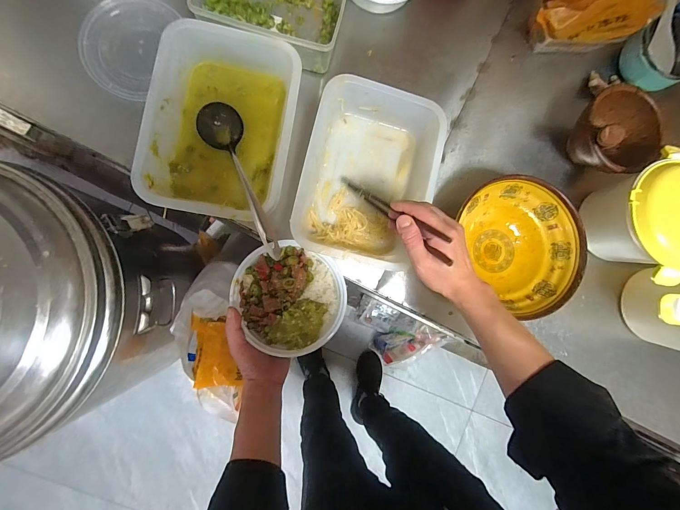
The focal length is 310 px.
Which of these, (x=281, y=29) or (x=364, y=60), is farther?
(x=364, y=60)

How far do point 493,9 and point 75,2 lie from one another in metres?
0.812

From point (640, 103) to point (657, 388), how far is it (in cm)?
53.9

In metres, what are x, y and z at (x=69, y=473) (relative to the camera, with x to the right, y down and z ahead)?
(-1.014, 0.820, 1.172)

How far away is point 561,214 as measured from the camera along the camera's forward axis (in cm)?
52.2

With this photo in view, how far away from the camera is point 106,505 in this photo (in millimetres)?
1169

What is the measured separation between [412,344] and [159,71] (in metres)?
1.107

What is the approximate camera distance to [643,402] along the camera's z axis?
615 mm

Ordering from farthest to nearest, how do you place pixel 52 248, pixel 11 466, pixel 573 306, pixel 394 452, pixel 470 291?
pixel 11 466 > pixel 394 452 > pixel 573 306 > pixel 52 248 > pixel 470 291

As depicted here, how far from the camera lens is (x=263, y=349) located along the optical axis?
45.6cm

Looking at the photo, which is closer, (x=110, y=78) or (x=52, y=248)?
(x=52, y=248)

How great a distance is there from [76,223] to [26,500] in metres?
1.469

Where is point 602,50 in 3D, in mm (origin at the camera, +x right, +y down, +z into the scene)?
(521, -407, 622)

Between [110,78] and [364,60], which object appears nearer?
[110,78]

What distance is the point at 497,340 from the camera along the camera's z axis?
0.353 metres

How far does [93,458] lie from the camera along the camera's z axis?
115.2 centimetres

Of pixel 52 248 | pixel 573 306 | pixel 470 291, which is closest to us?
pixel 470 291

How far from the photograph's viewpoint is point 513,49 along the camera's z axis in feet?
2.011

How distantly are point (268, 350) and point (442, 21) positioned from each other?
0.727m

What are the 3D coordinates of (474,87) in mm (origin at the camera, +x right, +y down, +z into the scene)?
(259, -324, 604)

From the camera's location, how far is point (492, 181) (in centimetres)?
49.6

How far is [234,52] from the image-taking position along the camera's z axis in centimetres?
51.3

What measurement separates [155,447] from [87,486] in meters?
0.286
